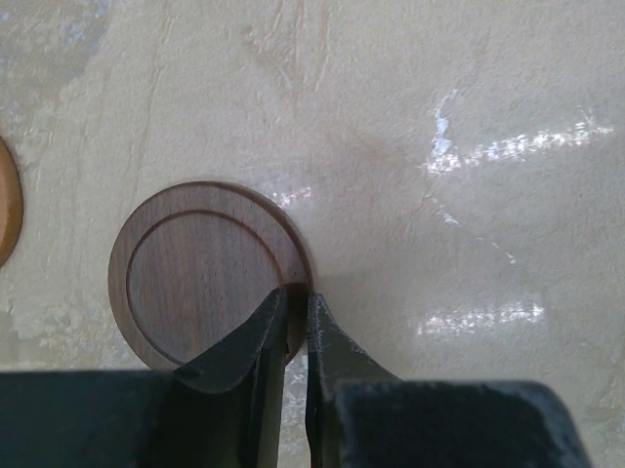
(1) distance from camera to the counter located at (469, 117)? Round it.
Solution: I'd say 5 inches.
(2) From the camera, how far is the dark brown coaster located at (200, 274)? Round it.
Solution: 6 inches from the camera.
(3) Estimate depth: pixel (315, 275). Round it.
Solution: Approximately 6 inches.
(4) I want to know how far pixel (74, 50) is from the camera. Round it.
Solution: It's 6 inches away.
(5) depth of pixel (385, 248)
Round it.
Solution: Roughly 6 inches from the viewpoint.
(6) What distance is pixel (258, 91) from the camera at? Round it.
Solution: I'd say 6 inches.
